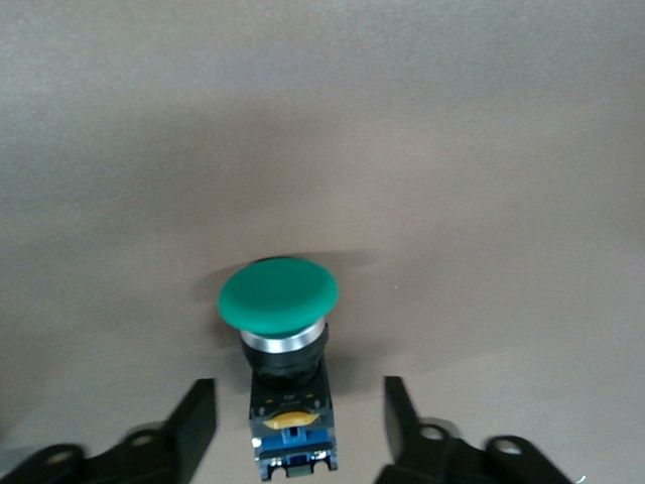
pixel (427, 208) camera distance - 142 millimeters
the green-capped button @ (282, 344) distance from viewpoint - 121 millimeters
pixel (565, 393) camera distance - 198 millimeters
